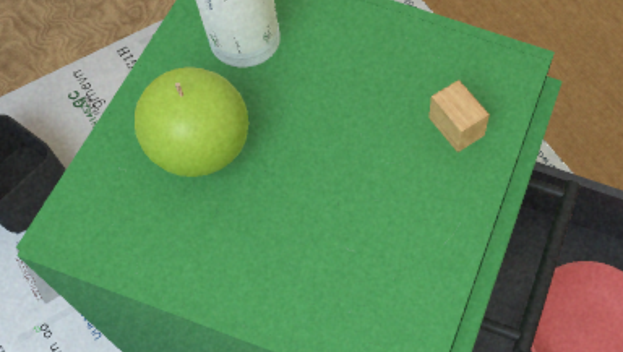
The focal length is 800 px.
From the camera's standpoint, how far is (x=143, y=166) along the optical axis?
50.9 cm

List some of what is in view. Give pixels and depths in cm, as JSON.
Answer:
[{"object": "block", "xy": [458, 115], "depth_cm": 47.7}, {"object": "bowl", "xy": [596, 330], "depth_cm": 62.3}, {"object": "bin", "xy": [2, 169], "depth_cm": 108.4}]

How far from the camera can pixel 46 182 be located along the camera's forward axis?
1020mm

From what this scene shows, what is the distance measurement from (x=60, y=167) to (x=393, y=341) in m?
0.691

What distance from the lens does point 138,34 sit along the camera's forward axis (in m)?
1.173

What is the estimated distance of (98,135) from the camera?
521 millimetres

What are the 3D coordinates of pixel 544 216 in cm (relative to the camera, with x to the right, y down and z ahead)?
(20.2, 3.5, 67.6)

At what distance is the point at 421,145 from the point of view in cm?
50.1

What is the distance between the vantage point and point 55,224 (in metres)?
0.495

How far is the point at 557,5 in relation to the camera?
2.306 meters

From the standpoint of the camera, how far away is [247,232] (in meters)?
0.483

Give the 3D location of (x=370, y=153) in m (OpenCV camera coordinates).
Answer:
(0.037, -0.014, 0.501)
